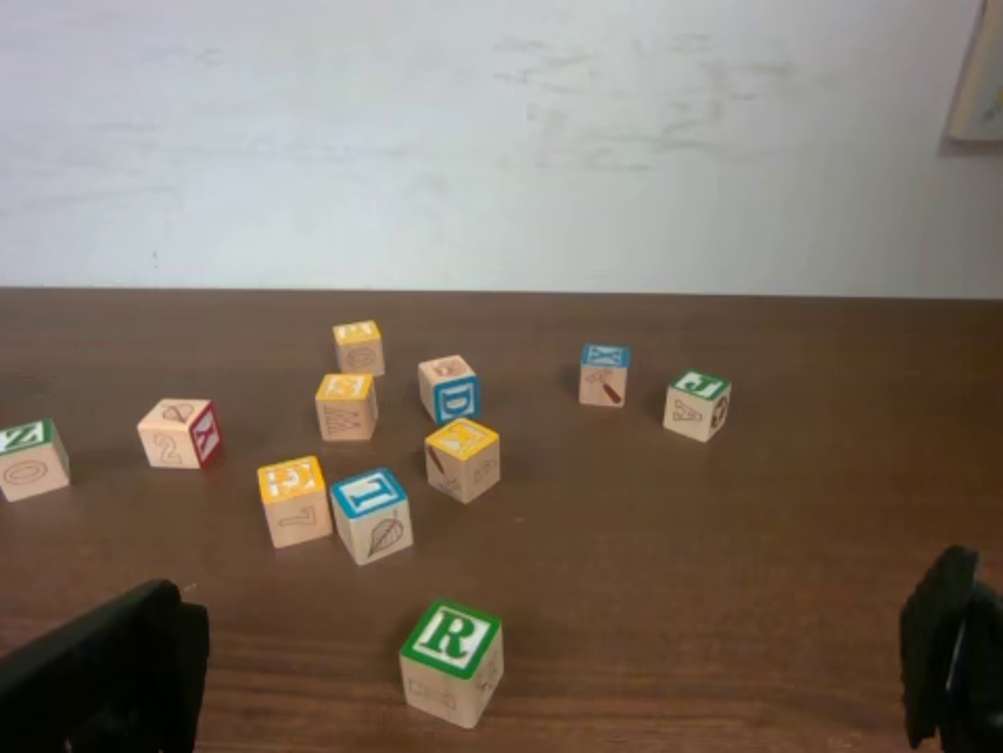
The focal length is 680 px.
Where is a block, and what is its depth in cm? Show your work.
Pixel: (454, 645)
Opposite edges: (431, 714), (473, 609)
Apparent span = √((473 - 431)² + (714 - 609)²) = 113 px
True span ≈ 4.2 cm
Distance = focal length × true span / apparent span = 680 × 4.2 / 113 = 25.3 cm
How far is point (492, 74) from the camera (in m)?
0.534
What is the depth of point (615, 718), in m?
0.262
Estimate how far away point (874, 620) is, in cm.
30.3
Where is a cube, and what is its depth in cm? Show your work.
Pixel: (458, 446)
Opposite edges: (462, 419), (462, 500)
Apparent span = 500 - 419 = 81 px
True span ≈ 4.5 cm
Distance = focal length × true span / apparent span = 680 × 4.5 / 81 = 37.8 cm
